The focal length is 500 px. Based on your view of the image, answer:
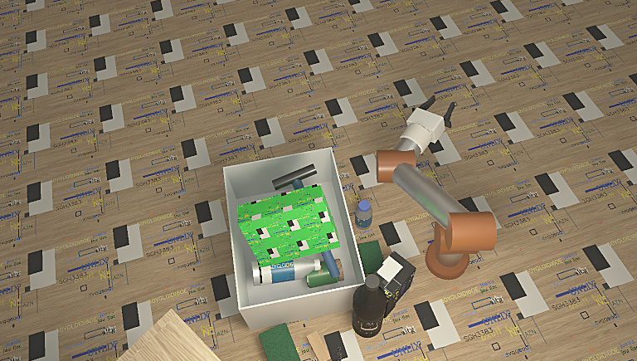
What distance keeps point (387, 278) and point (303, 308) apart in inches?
8.65

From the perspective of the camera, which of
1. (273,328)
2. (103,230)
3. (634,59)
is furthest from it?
(634,59)

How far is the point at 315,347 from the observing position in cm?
122.4

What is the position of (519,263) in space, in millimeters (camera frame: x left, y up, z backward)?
(-539, -222, -1340)

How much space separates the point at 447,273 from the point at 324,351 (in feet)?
1.229

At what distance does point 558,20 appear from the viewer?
5.974 ft

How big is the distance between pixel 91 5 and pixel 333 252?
1.450 meters

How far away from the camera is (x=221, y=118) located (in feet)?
5.427

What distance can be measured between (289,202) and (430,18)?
3.590 feet

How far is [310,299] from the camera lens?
3.820 ft

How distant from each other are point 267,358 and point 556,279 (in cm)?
77.6

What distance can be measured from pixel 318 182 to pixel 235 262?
15.73 inches

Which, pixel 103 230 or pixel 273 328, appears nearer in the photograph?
pixel 273 328

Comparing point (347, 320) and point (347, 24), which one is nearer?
point (347, 320)

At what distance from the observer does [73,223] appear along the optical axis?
1.468 meters

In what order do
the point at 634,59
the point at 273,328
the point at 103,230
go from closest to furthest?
1. the point at 273,328
2. the point at 103,230
3. the point at 634,59

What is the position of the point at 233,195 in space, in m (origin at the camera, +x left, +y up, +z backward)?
(0.244, -0.043, -1.428)

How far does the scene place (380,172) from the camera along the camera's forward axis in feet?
4.066

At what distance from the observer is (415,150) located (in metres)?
1.263

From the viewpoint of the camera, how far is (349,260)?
4.475ft

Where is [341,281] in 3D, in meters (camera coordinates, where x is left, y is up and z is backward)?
(-0.061, -0.271, -1.333)

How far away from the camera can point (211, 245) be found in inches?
55.52
